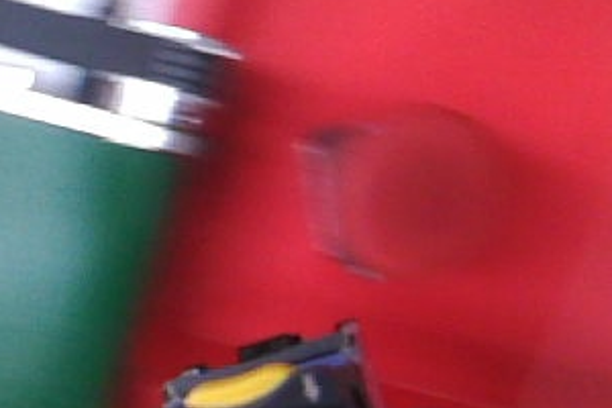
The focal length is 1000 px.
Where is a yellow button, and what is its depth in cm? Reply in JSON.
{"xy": [231, 392], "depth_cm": 11.9}
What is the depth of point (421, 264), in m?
0.216
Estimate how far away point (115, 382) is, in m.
0.229
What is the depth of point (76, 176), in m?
0.216
